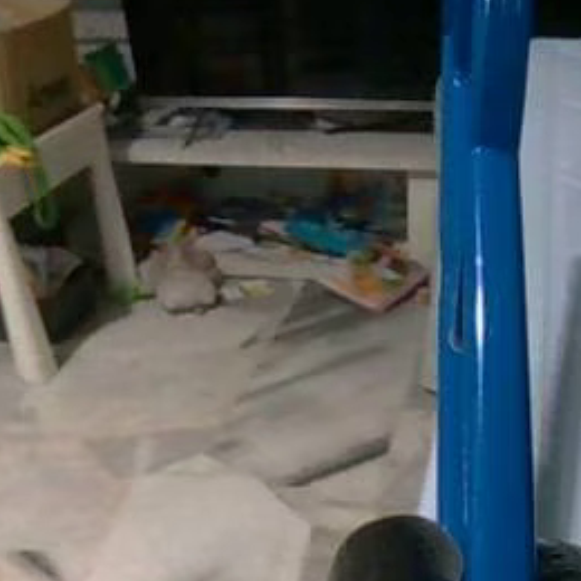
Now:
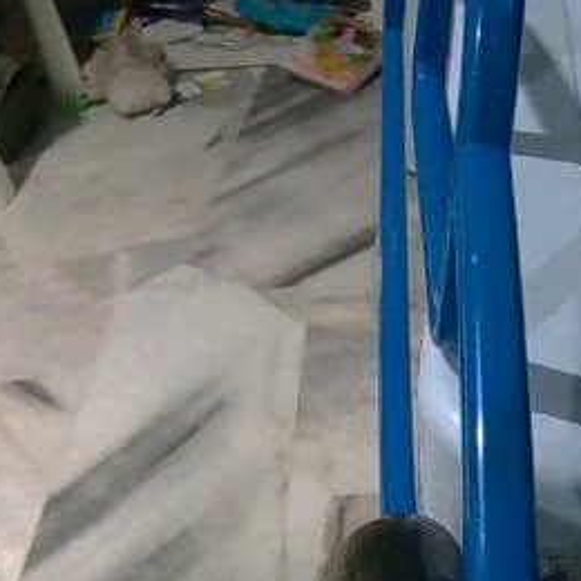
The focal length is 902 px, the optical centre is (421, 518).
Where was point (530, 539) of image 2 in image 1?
on the gripper
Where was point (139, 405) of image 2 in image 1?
out of view
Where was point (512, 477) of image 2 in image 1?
on the gripper
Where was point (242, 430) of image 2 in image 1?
out of view
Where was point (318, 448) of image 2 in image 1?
out of view
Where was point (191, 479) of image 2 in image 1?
out of view
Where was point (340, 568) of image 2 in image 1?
on the gripper
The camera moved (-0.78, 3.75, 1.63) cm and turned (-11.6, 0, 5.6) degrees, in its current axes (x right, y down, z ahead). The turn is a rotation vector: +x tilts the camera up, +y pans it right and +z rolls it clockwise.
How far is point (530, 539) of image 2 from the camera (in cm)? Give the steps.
In image 1: it moves with the camera, so can't triangulate
Estimated depth ≈ 7.6 cm
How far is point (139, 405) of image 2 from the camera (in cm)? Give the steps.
In image 1: out of view, so can't triangulate
Estimated depth ≈ 122.8 cm
